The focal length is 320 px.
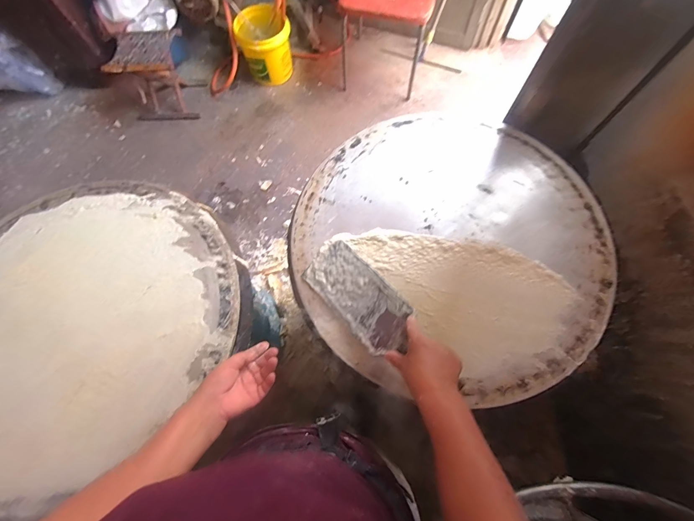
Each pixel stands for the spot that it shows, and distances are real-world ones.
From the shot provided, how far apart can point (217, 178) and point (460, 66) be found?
1.484 m

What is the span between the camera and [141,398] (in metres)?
0.572

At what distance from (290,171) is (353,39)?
0.973 m

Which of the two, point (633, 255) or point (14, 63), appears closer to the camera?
point (633, 255)

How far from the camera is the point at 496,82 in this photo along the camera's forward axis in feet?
5.980

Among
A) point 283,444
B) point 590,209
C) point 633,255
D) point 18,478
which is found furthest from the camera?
point 633,255

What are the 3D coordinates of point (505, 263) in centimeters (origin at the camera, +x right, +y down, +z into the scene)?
(30.4, 0.5, 62.4)

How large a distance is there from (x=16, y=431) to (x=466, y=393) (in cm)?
78.8

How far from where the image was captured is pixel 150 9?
1.591 metres

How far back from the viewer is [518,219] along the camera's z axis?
667 millimetres

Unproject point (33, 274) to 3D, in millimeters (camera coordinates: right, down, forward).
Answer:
(-644, 30, 665)

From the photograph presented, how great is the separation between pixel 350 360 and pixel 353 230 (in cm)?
25.5

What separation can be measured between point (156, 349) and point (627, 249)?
113.6 centimetres

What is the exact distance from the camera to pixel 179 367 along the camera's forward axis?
23.57 inches

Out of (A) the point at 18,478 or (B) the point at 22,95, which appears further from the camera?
(B) the point at 22,95

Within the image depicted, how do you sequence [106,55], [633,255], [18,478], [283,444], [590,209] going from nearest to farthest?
[283,444], [18,478], [590,209], [633,255], [106,55]

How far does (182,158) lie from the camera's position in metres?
1.673

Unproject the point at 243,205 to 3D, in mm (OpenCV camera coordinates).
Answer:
(-494, -265, 1550)

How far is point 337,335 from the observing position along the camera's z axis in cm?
60.0

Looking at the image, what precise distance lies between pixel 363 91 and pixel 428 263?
150.4cm

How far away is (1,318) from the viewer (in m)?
0.628

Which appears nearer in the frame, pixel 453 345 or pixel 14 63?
pixel 453 345

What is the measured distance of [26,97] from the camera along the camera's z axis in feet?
5.781
